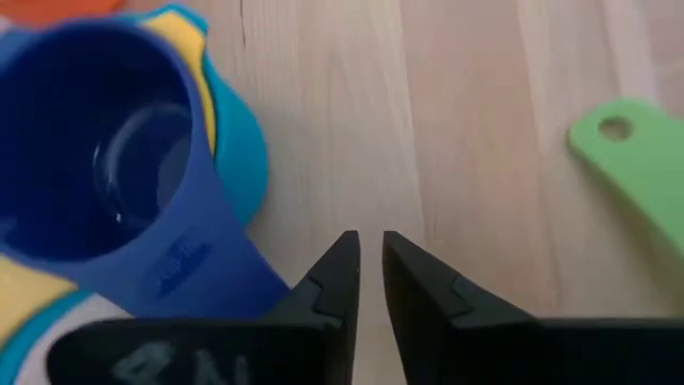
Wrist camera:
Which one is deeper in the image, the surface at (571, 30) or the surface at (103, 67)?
the surface at (571, 30)
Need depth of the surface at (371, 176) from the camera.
approximately 14.6 centimetres
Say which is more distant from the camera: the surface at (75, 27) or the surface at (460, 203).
the surface at (460, 203)
